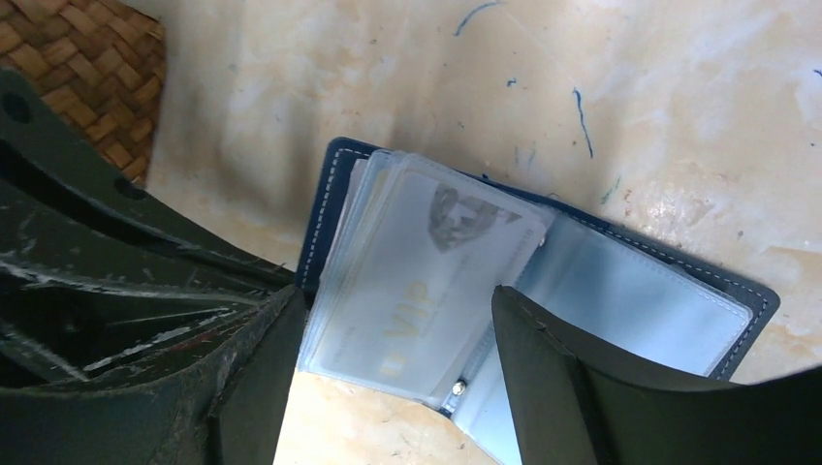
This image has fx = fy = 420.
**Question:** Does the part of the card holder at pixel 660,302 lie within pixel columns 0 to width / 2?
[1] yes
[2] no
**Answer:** 2

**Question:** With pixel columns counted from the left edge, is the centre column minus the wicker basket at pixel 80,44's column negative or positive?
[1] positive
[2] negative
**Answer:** 1

